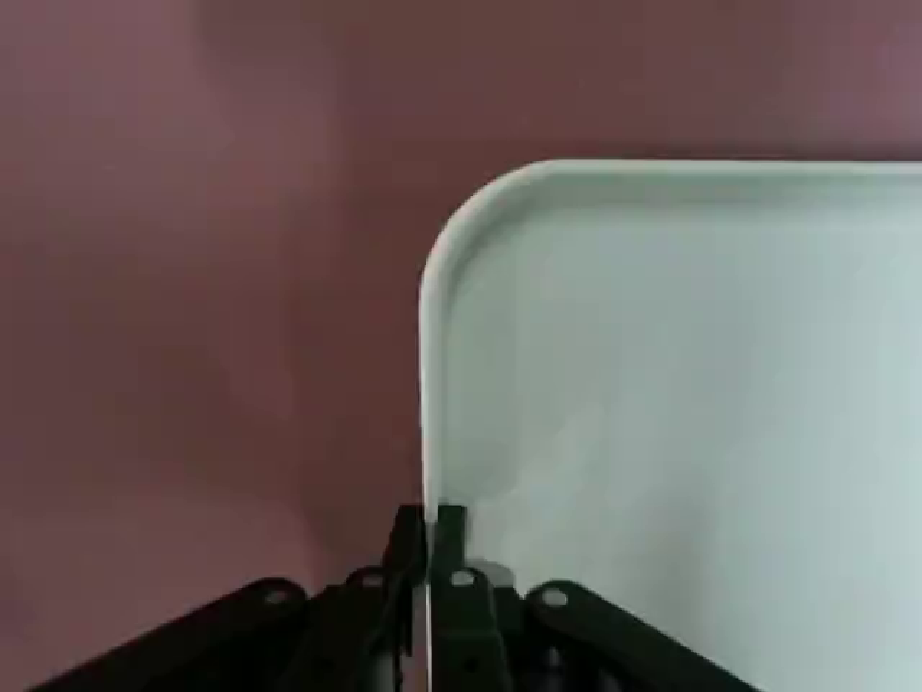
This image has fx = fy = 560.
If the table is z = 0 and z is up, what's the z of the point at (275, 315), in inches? 0.0 inches
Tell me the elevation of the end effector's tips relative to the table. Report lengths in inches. 0.9 inches
